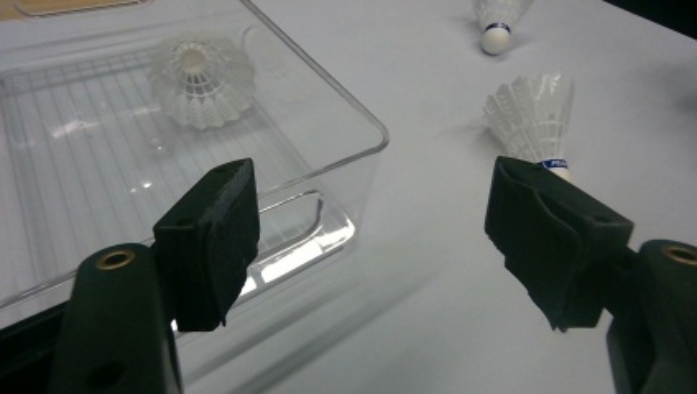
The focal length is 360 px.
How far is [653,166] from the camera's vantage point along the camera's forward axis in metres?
0.28

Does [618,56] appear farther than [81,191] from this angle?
Yes

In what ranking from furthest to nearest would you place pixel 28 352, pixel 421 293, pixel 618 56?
pixel 618 56, pixel 421 293, pixel 28 352

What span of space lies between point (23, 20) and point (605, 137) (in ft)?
1.69

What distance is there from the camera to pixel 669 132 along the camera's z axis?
31.8 cm

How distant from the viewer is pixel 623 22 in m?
0.48

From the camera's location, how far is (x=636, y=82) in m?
0.37

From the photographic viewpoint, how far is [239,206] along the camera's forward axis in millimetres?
90

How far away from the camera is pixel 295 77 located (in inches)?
11.91

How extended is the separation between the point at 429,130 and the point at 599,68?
0.25 metres

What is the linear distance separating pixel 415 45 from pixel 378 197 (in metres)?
0.21

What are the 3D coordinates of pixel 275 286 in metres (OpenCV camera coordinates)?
(-0.038, 0.046, 0.183)

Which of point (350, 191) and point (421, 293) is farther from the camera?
point (421, 293)

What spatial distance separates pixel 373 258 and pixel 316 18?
0.29 metres

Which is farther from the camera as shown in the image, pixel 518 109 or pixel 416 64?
pixel 416 64

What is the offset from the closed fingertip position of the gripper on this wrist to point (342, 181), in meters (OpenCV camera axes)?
(-0.007, -0.002, 0.042)

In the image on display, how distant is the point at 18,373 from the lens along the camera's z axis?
0.06m

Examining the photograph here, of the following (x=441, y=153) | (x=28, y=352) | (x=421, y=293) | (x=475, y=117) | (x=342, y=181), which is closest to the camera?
(x=28, y=352)

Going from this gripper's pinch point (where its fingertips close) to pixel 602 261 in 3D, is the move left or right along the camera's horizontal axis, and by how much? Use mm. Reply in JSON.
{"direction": "right", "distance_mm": 49}

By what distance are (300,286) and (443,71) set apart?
0.25 metres

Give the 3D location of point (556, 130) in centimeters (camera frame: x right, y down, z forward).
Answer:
(13.7, -4.4, 23.5)

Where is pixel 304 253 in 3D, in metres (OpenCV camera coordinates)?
(-0.024, 0.031, 0.197)

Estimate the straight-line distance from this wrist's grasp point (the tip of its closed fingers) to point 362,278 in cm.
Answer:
9.7

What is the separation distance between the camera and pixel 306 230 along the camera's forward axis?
0.676 ft

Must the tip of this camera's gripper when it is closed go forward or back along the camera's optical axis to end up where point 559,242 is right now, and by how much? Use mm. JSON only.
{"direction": "back", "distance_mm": 29}

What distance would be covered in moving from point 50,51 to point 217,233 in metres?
0.33

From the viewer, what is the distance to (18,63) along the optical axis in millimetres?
274
